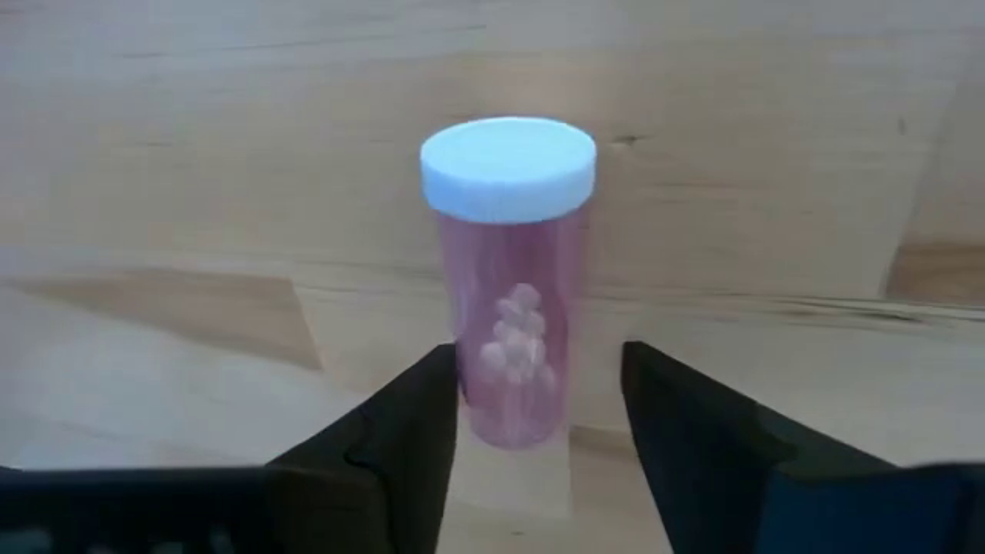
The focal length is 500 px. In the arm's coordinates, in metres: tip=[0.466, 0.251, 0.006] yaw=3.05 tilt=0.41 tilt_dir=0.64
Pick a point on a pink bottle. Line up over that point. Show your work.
Pink bottle: pixel (508, 285)
Spot straight below the gripper: (550, 363)
Error right in the picture ≈ -0.006 m
Error up in the picture ≈ 0.027 m
Picture right, in the arm's axes = (cos(yaw), sin(yaw)) = (cos(3.05), sin(3.05)) = (-0.996, 0.091)
Picture up, in the arm's axes = (-sin(yaw), cos(yaw)) = (-0.091, -0.996)
Move = error right × picture right + error up × picture up = -0.006 × (-0.996, 0.091) + 0.027 × (-0.091, -0.996) = (0.004, -0.027) m
Goal = tip + move = (0.466, 0.251) + (0.004, -0.027) = (0.470, 0.224) m
Distance to move = √(0.004² + (-0.027)²) = 0.027 m
Lined up to begin with (within 0.02 m)? 0.027 ≥ 0.02, so no
